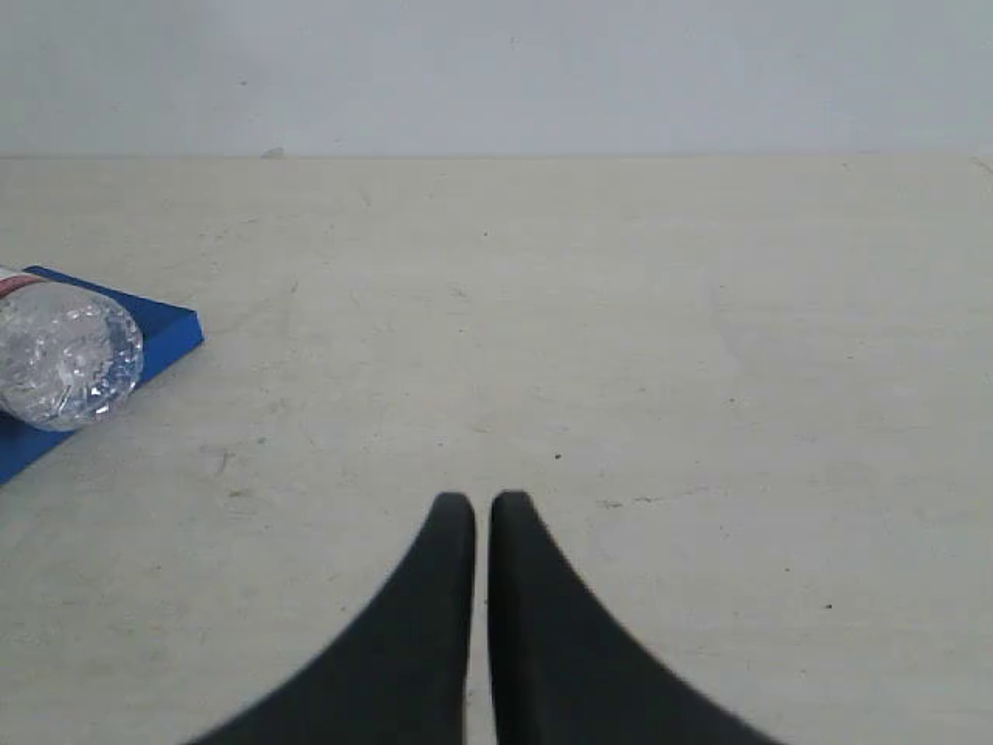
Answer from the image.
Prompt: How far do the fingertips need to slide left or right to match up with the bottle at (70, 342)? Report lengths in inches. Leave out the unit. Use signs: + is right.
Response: -7.2

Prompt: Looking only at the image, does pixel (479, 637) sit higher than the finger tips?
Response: no

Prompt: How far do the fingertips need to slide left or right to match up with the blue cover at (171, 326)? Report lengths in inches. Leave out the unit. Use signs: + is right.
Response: -6.8

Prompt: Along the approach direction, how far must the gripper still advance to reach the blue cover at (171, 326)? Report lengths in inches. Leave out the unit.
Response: 11.7

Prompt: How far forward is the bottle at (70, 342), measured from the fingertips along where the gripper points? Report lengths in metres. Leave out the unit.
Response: 0.220

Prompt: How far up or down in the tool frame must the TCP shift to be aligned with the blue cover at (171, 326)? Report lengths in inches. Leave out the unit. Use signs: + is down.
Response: 2.7

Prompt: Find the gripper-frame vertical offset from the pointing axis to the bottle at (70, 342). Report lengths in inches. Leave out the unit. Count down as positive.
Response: 1.9

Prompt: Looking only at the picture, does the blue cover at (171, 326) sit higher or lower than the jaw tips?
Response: higher

